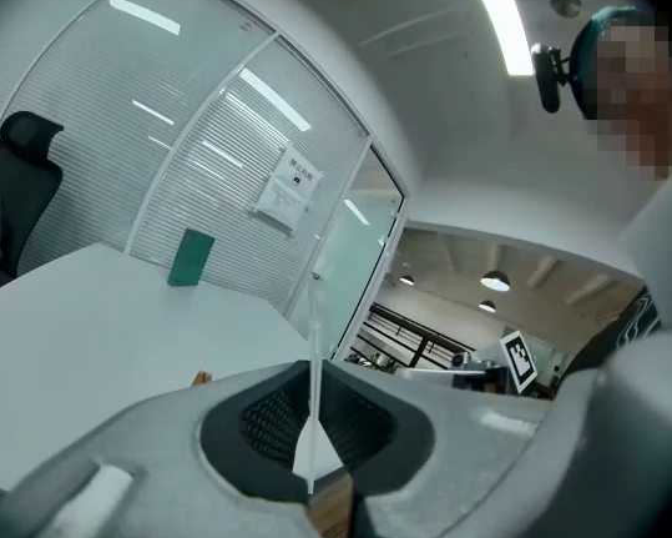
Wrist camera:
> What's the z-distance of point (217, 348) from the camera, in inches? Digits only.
17.8
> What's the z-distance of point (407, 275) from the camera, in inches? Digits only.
240.2
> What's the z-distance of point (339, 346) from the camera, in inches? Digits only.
81.7
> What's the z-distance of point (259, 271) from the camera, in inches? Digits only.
46.3
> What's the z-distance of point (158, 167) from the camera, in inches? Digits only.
24.6
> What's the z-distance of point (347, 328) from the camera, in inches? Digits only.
82.7
